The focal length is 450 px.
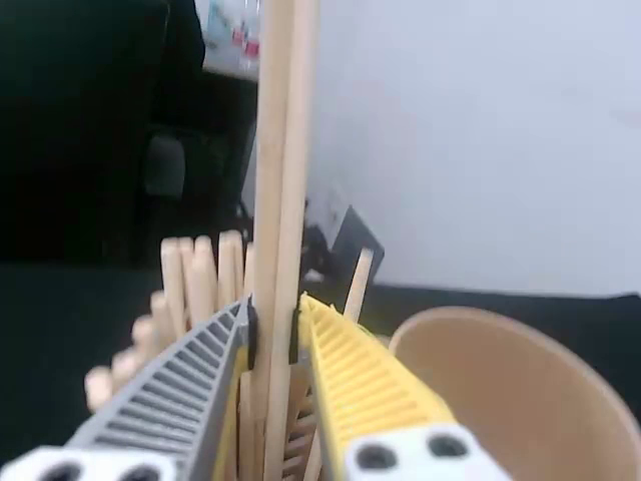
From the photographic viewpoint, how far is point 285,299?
0.120m

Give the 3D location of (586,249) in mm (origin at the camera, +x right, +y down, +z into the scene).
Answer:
(482, 25, 795)

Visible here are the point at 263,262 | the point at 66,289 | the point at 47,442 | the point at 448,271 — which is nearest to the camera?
the point at 263,262

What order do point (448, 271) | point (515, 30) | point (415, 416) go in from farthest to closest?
point (448, 271) > point (515, 30) > point (415, 416)

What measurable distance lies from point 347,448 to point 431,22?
1250 millimetres

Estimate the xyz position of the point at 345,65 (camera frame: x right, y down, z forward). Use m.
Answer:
(0.119, -0.554, 1.499)

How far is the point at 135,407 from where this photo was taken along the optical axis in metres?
0.083

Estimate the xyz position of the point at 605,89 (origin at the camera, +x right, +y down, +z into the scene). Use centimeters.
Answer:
(50.1, -24.4, 77.0)

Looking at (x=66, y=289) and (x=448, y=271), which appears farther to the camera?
(x=448, y=271)

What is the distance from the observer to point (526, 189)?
90.1cm

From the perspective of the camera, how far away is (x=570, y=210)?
822mm

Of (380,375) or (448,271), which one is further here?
(448,271)

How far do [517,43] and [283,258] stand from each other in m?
0.998

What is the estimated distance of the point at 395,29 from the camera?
50.24 inches

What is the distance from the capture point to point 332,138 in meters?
1.561

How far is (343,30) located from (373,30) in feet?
0.603

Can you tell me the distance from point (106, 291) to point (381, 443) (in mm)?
381

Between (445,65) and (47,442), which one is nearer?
(47,442)

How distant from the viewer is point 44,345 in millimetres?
338

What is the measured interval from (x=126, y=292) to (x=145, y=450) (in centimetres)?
36.2

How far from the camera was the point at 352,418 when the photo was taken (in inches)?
3.29

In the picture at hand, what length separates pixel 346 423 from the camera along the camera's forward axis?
0.083 meters

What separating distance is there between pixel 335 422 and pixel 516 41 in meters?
1.034
